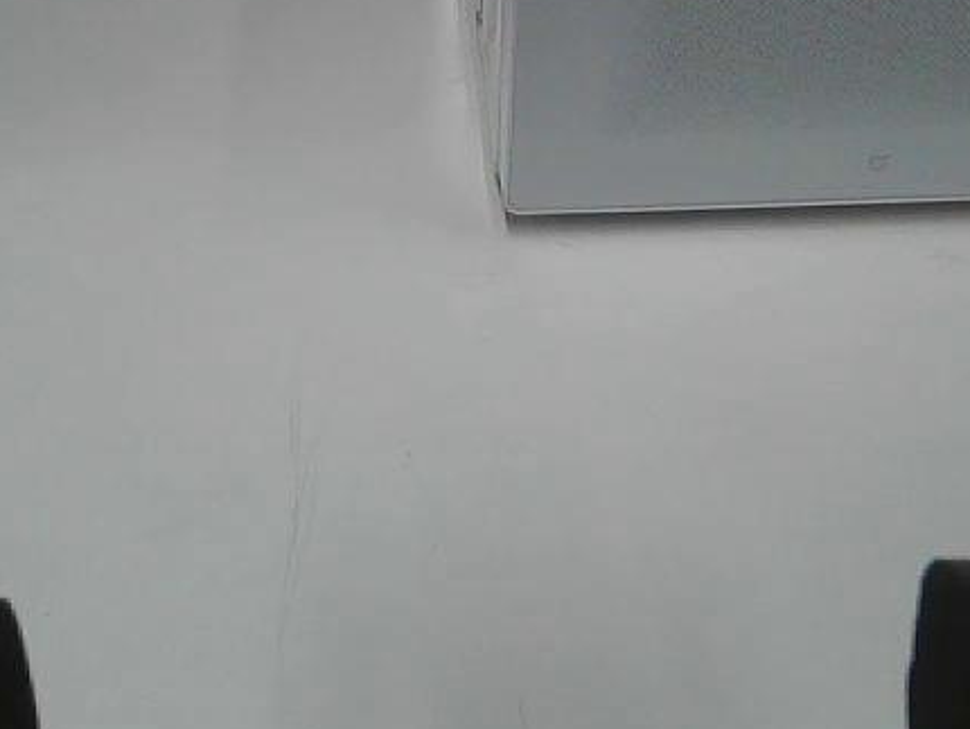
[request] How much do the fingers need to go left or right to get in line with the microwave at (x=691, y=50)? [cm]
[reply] right by 9.3 cm
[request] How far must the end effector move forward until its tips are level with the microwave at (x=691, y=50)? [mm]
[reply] 376 mm
